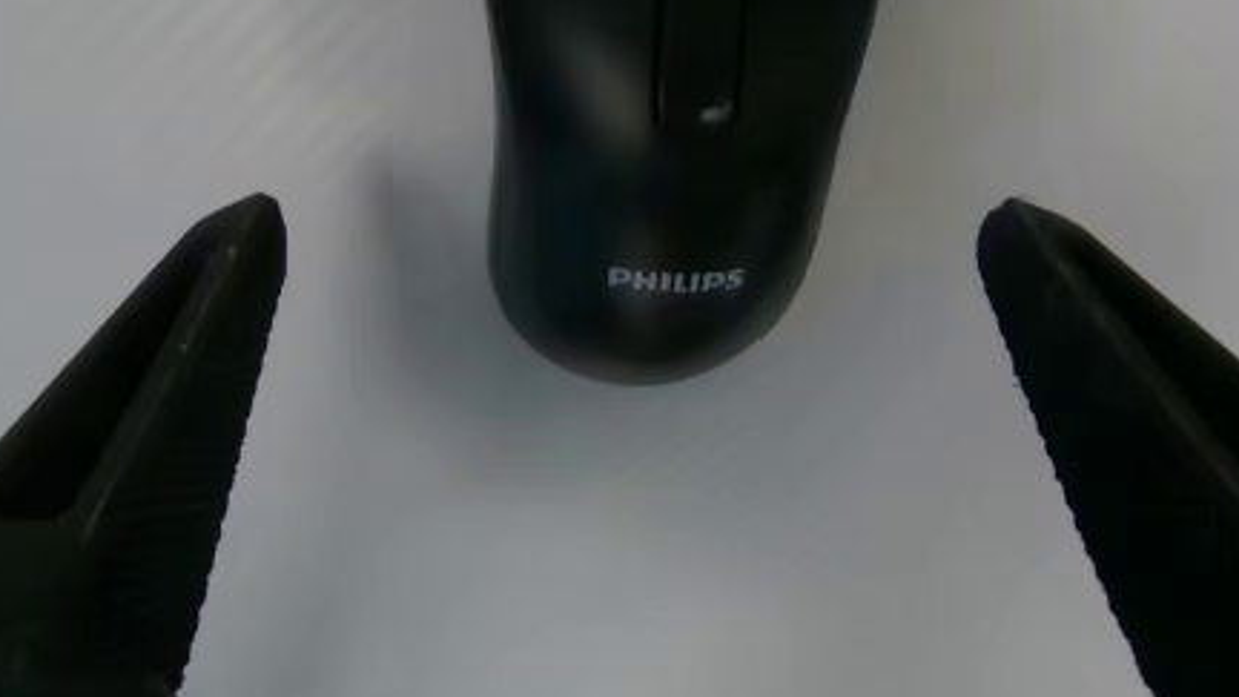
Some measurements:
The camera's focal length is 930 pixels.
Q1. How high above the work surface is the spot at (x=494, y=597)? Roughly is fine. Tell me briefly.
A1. Its height is 0 centimetres.

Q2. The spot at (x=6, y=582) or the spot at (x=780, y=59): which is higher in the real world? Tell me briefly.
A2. The spot at (x=6, y=582) is higher.

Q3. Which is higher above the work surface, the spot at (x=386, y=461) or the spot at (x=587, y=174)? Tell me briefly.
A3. The spot at (x=587, y=174) is higher.

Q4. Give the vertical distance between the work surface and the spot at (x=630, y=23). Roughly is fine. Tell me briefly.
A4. It's 3 centimetres up.

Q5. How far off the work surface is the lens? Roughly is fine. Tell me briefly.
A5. The camera is at 16 centimetres.

